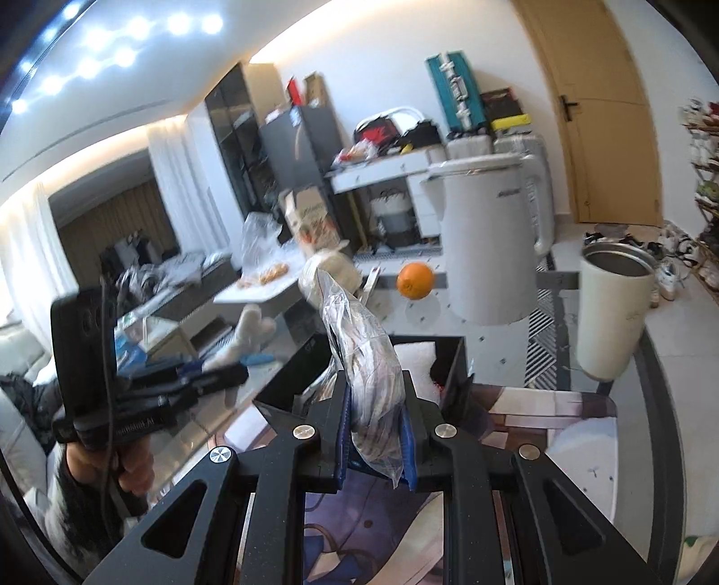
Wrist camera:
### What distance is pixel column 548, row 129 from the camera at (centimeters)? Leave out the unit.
142.3

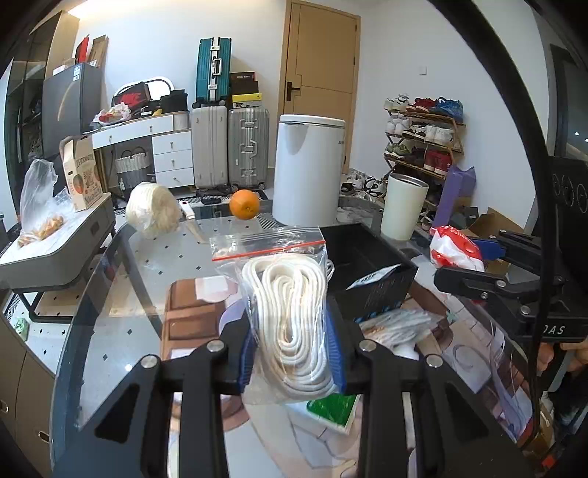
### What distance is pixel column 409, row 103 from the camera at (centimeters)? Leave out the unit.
141.0

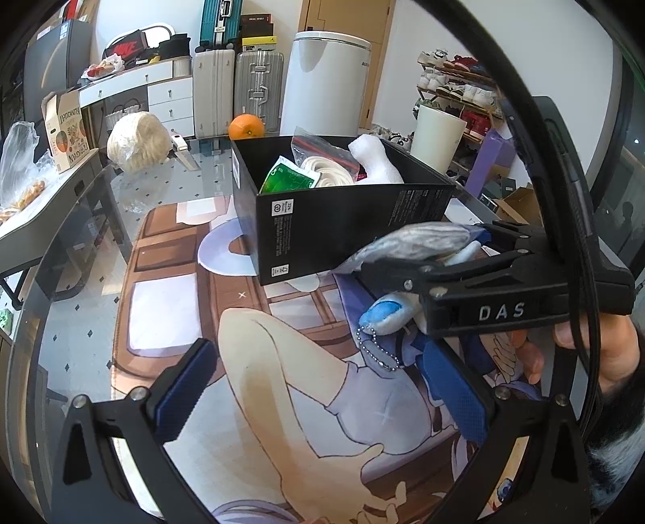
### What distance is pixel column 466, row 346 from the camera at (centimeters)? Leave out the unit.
16.0

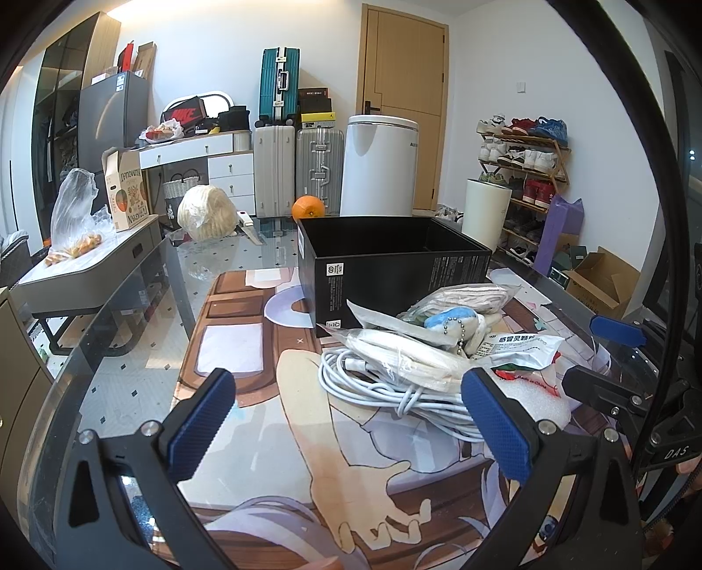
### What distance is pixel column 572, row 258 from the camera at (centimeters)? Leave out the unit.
105.6

